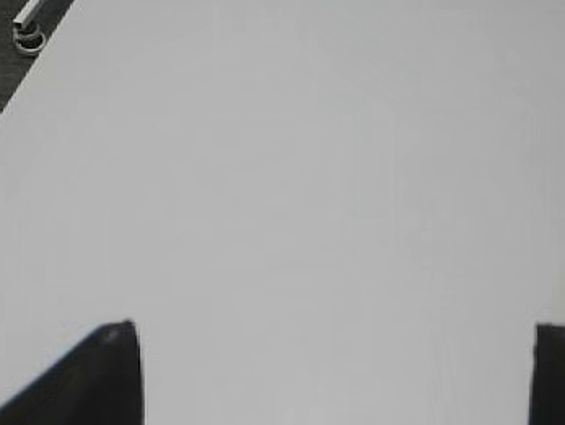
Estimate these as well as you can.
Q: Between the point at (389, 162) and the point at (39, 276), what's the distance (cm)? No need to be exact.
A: Estimated: 21 centimetres.
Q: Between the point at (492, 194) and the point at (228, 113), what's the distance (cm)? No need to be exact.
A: Estimated: 18 centimetres.
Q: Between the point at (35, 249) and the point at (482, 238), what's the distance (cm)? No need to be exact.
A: Estimated: 25 centimetres.
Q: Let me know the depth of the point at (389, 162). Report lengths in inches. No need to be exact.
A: Around 19 inches.
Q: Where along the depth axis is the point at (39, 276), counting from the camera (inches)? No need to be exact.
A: Somewhere near 18 inches.
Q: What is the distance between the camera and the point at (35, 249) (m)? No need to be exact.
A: I'd estimate 0.46 metres.
